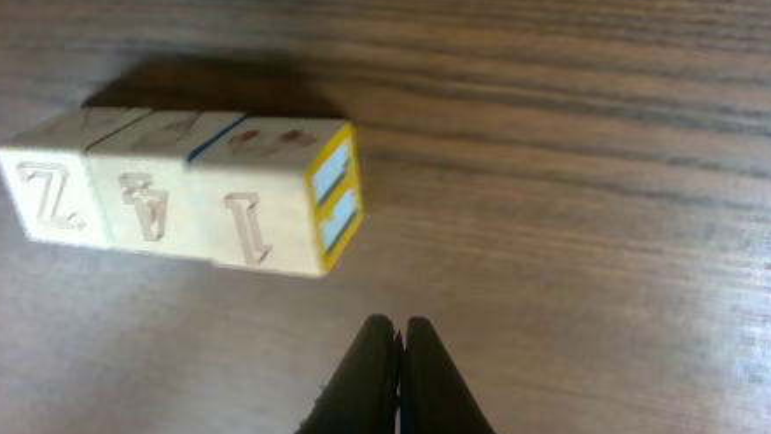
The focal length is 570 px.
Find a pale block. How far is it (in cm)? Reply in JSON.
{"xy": [41, 161], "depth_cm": 14.5}
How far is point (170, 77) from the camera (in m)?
0.161
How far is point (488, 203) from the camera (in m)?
0.148
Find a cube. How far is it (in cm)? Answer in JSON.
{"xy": [273, 181], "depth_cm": 12.7}
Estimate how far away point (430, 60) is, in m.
0.137
